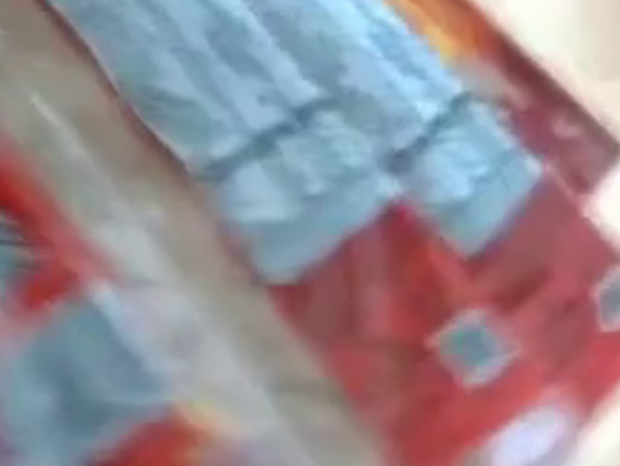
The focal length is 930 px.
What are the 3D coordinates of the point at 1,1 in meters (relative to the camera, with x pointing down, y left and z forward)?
(-0.050, 0.065, 0.194)

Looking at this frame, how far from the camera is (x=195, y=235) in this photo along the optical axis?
0.192 metres

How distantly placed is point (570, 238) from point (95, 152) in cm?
11.6

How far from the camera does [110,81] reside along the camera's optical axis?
0.196 m

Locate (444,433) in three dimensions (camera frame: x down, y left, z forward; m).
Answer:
(0.042, -0.027, 0.204)

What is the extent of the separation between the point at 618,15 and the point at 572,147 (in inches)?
4.04

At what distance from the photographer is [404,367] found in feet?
0.666

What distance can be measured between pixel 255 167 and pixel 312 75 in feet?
0.095

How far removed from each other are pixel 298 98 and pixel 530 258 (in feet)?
0.214

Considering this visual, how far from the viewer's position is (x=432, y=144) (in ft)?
0.749

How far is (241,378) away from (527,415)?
70 mm

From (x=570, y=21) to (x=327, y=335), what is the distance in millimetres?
172

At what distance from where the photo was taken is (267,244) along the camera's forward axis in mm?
197

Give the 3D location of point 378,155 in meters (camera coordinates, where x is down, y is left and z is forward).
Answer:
(-0.017, -0.014, 0.219)

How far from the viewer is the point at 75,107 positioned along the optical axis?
0.628 feet

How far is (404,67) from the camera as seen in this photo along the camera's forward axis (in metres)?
0.232

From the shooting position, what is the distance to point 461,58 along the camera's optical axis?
0.804 ft

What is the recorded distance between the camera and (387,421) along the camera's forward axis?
0.198m
